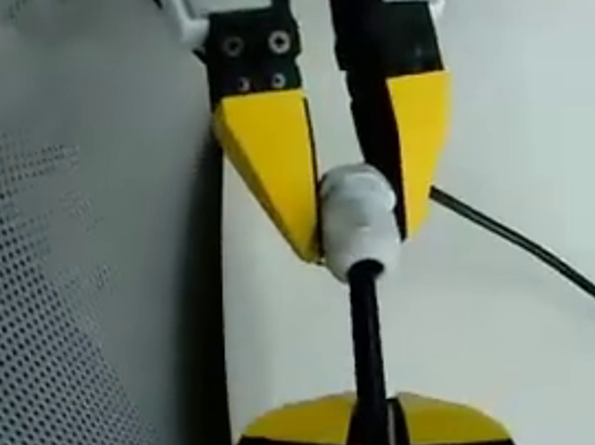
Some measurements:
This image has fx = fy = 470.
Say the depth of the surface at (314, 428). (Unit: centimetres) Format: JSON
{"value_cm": 9.2}
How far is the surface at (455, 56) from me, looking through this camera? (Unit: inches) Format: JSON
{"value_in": 15.1}
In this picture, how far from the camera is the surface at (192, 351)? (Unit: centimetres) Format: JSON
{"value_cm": 23.7}
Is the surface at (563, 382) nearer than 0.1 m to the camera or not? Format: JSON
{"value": false}
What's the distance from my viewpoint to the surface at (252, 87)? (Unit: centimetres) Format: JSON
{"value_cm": 11.5}
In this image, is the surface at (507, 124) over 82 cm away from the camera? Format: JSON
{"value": false}
